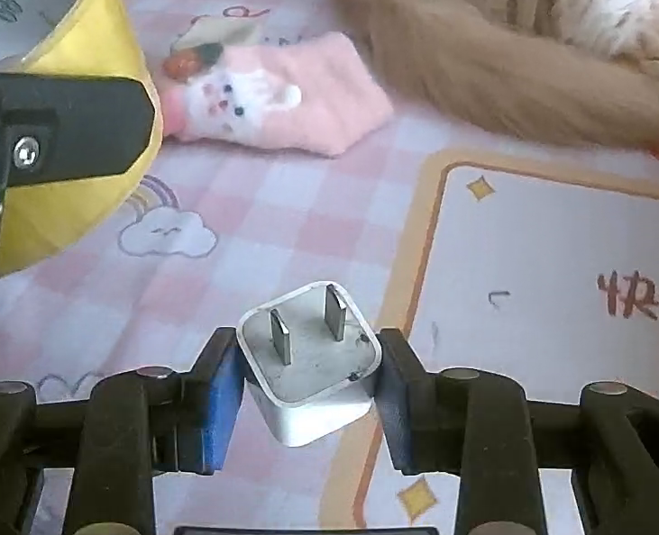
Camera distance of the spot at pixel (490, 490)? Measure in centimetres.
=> 6.9 cm
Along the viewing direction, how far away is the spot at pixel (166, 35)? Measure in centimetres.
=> 41.0 cm
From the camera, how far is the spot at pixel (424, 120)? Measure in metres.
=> 0.346 m
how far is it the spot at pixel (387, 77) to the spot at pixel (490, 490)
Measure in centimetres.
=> 32.2 cm
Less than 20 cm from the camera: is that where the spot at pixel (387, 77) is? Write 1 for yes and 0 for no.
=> 0
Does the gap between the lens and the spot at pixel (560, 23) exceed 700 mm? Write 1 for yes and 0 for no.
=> 0
